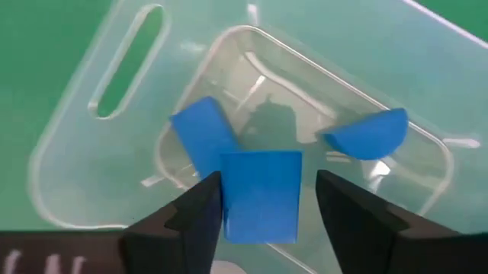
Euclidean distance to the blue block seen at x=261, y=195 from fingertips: 0.3 in
